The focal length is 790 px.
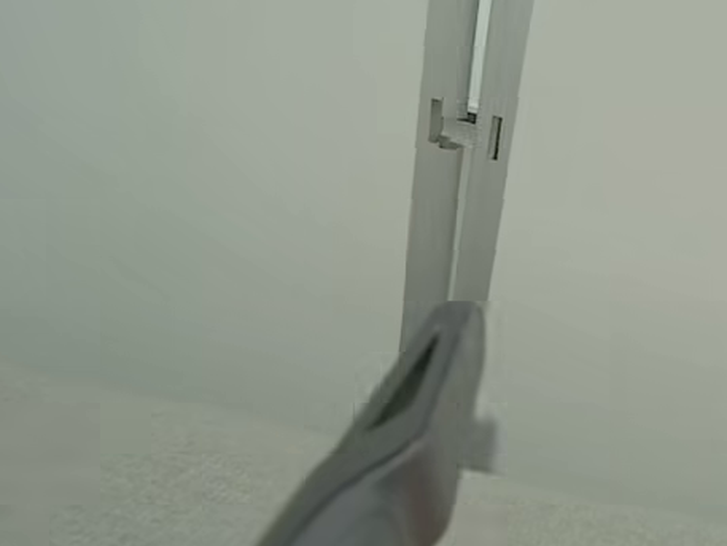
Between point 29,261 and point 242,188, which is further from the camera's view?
point 29,261

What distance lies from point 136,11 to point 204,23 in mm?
62

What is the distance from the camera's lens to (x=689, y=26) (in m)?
0.55

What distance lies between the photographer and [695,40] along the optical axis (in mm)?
548

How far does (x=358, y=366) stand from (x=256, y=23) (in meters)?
0.31

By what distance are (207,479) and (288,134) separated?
37.6cm

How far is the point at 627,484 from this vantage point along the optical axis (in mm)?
693

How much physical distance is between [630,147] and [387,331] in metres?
0.28

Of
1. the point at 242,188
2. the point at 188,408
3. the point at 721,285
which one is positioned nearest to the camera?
the point at 188,408

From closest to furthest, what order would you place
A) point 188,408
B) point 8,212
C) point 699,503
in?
point 188,408 < point 699,503 < point 8,212

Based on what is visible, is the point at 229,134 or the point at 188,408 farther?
the point at 229,134

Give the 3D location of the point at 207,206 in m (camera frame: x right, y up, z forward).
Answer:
(-0.132, 0.059, 0.777)

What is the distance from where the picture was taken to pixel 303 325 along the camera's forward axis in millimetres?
781

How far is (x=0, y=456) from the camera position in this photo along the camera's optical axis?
1.385 ft

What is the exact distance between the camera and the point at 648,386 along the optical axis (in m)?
0.66

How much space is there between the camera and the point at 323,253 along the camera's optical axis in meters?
0.75

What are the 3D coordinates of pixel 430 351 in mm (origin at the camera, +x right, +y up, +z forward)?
(8, -10, 101)

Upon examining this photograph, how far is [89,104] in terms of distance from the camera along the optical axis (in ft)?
2.59

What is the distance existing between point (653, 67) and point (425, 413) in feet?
1.80

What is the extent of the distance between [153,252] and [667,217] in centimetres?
47.7

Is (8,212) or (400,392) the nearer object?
(400,392)

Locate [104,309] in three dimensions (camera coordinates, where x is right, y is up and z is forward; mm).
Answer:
(-238, -36, 863)

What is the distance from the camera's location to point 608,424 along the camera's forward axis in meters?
0.68
